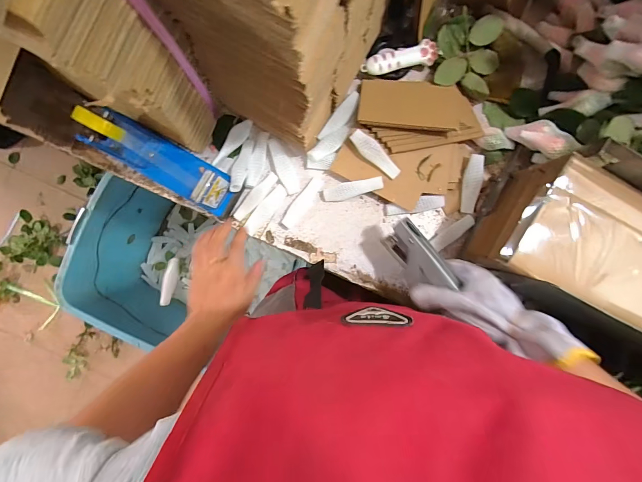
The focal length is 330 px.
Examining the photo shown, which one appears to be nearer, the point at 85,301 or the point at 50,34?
the point at 50,34

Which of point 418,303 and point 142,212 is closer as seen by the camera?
point 418,303

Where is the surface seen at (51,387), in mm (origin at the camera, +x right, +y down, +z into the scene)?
(-1126, 612, 1360)

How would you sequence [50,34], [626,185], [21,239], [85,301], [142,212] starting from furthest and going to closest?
[21,239] > [142,212] > [85,301] > [626,185] > [50,34]

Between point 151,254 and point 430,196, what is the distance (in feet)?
3.77

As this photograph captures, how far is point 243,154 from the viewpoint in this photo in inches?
18.87

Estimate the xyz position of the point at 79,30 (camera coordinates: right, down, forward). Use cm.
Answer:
(-17.8, -15.5, 24.0)

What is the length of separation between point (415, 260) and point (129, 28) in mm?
382

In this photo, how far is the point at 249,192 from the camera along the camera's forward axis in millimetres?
485

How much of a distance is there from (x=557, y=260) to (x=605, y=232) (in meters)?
0.06

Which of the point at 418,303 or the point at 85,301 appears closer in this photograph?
the point at 418,303

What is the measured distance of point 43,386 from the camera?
1357 mm

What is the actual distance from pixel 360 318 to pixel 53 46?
0.28m

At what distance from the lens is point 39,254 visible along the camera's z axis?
4.286ft

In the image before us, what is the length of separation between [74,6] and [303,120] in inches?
8.14

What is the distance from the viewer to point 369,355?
177mm

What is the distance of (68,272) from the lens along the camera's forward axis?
3.133 ft

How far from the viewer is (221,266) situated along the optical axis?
412mm

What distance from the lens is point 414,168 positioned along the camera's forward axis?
0.48 metres

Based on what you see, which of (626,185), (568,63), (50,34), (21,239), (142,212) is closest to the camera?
(50,34)

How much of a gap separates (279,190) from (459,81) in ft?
1.02

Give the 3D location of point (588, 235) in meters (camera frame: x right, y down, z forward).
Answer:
(0.288, -0.006, 0.351)

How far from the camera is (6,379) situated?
1342 millimetres
